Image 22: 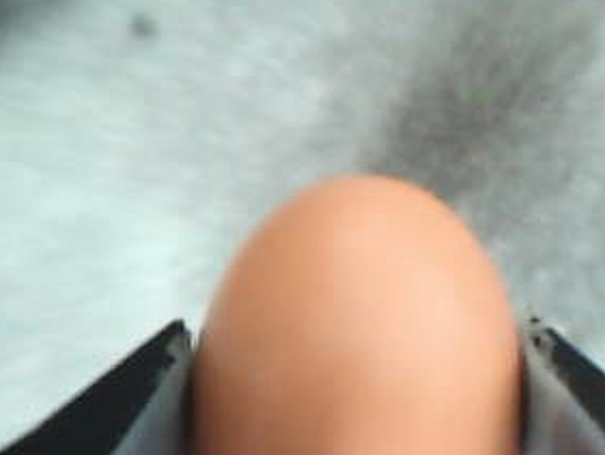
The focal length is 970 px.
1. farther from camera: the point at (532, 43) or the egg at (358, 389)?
the point at (532, 43)
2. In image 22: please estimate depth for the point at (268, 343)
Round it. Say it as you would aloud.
eleven centimetres
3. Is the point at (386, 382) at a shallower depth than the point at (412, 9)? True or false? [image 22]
true
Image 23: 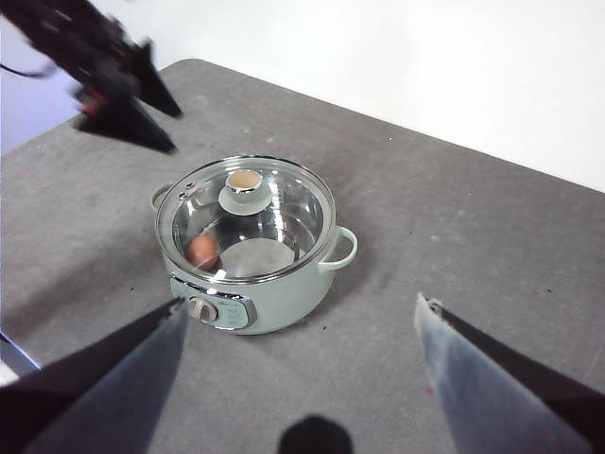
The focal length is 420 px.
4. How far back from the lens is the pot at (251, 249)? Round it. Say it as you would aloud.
sixty-five centimetres
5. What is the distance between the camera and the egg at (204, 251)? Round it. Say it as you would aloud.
fifty-nine centimetres
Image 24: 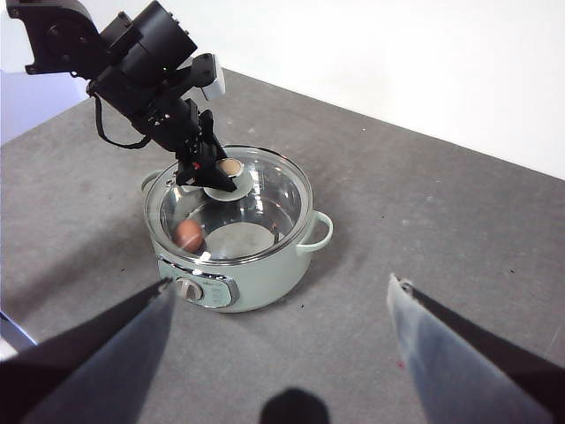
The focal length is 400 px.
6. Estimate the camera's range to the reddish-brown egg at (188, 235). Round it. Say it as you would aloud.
fifty-eight centimetres
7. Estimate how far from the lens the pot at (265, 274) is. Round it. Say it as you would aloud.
fifty-two centimetres
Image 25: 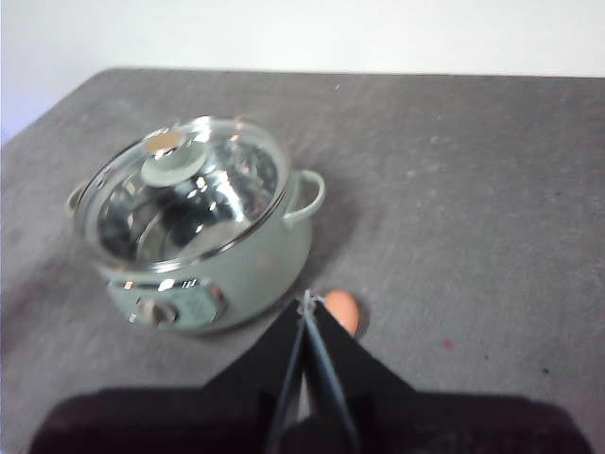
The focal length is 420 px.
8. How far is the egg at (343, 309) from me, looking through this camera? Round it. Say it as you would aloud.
forty-four centimetres
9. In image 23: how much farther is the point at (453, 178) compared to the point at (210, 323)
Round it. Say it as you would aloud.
twenty-eight centimetres
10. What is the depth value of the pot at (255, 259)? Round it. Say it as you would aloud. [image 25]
forty-two centimetres
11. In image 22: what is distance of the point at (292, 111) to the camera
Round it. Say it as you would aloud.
sixteen centimetres
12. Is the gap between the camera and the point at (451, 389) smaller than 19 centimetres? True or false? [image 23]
true
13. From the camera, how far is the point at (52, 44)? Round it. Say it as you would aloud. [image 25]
one hundred seven centimetres
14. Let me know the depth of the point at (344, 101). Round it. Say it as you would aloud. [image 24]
ninety-six centimetres
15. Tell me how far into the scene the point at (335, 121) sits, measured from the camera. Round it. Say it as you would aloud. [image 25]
seventy-three centimetres
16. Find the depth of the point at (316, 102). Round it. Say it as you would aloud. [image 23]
one hundred one centimetres
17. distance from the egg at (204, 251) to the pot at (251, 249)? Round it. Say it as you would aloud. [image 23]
nine centimetres
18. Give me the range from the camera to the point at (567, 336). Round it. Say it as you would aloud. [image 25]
forty-two centimetres
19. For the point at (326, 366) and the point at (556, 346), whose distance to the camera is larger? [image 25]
the point at (556, 346)
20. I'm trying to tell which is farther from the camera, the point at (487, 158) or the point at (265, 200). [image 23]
the point at (487, 158)
